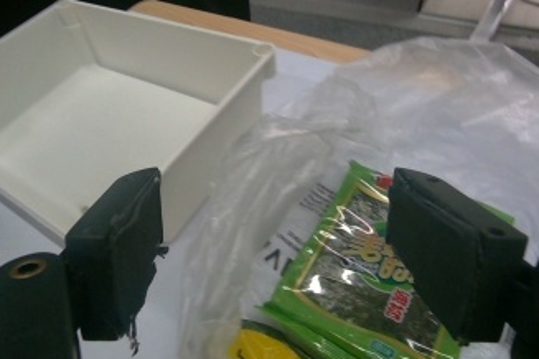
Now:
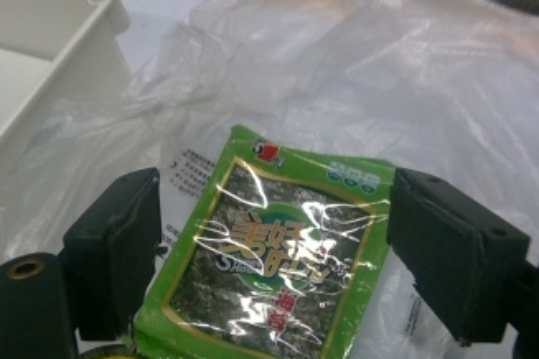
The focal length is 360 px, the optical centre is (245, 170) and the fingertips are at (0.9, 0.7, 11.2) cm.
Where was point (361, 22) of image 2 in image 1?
[467, 92]
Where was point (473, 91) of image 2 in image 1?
out of view
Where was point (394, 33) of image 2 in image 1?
[502, 101]
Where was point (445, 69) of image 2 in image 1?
out of view
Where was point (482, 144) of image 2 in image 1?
out of view
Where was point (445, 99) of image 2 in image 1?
out of view
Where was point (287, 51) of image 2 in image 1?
[397, 109]
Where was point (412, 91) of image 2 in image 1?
[498, 153]
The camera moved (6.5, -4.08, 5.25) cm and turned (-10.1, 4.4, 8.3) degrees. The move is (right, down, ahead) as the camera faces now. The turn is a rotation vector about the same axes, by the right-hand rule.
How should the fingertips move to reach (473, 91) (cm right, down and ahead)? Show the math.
In image 1: out of view, so can't triangulate
Depth by eye ≈ 18.6 cm
Right of the camera ≈ 12.0 cm
Down from the camera ≈ -4.2 cm
Offset = (right, down, depth) - fingertips = (12.0, -4.2, 18.6) - (0.9, 0.7, 11.2) = (11.1, -4.9, 7.4) cm
Would the fingertips close on that exact spot? no
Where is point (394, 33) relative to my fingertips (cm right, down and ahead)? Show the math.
In image 1: (502, 101)
Lens distortion: small
Corrected for the turn = (502, 101) rotated by (10.1, -4.4, -8.3) degrees = (459, 2)
Shift in x = 459 - 394 = 65 px
Pixels from centre = 459 - 245 = 214 px
Depth = (focal length · move right - pixels from centre · move ahead) / shift = (360 · 6.5 - 214 · 5.25) / 65 = (2340 - 1123.5) / 65 = 1216.5 / 65 = 18.7 cm
Right of the camera = (x - centre x) · depth / focal length = (394 - 245) · 18.7 / 360 = 7.7 cm
Down from the camera = (y - centre y) · depth / focal length = (33 - 170) · 18.7 / 360 = -7.1 cm
Offset = (right, down, depth) - fingertips = (7.7, -7.1, 18.7) - (0.9, 0.7, 11.2) = (6.8, -7.8, 7.5) cm
Would the fingertips close on that exact spot? no
